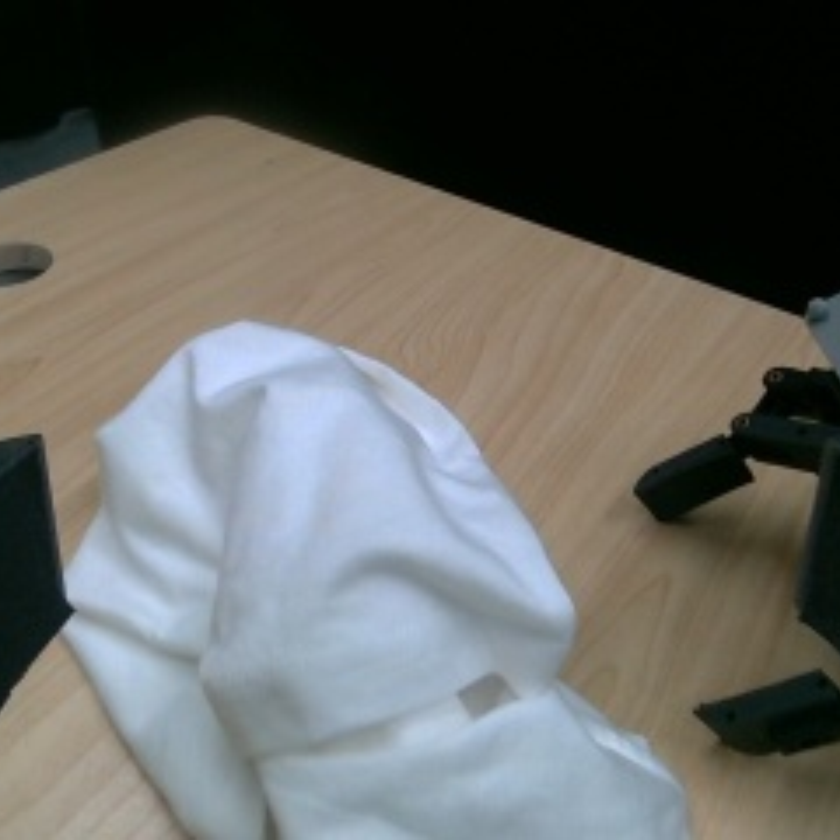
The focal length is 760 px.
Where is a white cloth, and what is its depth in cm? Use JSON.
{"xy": [316, 631], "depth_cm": 19.1}
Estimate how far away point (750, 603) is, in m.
0.28
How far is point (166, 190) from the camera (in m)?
0.51
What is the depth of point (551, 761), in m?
0.19
